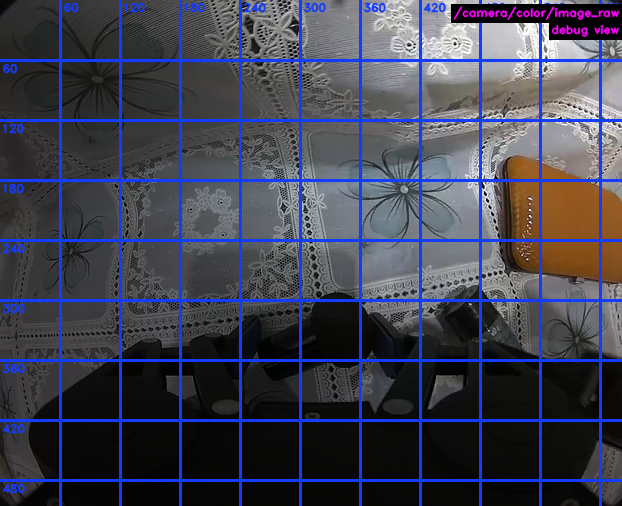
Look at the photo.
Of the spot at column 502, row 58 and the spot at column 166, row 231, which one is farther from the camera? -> spot at column 166, row 231
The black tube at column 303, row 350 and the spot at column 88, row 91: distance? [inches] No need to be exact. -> 6
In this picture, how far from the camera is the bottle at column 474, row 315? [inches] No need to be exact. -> 5
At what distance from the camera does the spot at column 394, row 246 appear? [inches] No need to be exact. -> 6
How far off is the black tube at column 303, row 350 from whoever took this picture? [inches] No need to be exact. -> 5
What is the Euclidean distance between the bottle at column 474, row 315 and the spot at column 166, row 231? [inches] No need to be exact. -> 7
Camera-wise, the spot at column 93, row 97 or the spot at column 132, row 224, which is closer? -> spot at column 93, row 97
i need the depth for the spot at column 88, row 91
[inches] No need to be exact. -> 3
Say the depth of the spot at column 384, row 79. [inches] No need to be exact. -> 4
